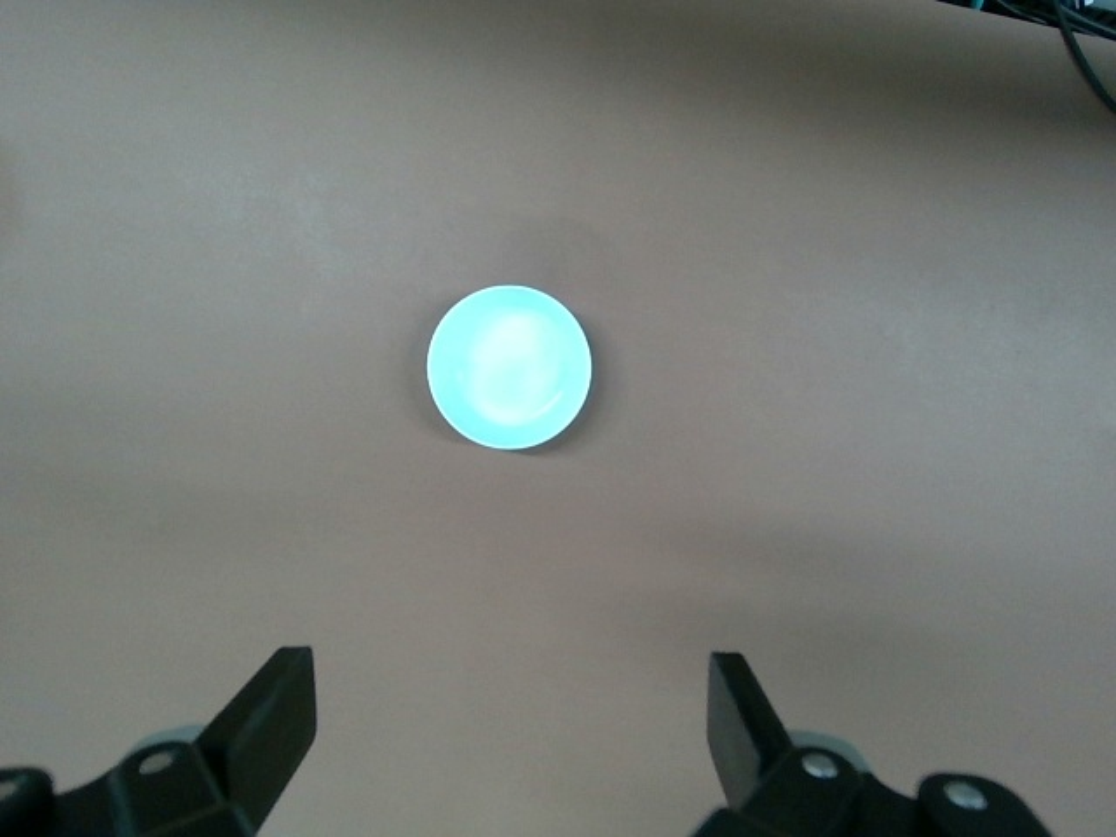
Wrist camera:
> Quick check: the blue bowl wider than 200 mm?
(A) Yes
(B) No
(B) No
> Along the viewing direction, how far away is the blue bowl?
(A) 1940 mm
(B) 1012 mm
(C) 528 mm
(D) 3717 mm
(C) 528 mm
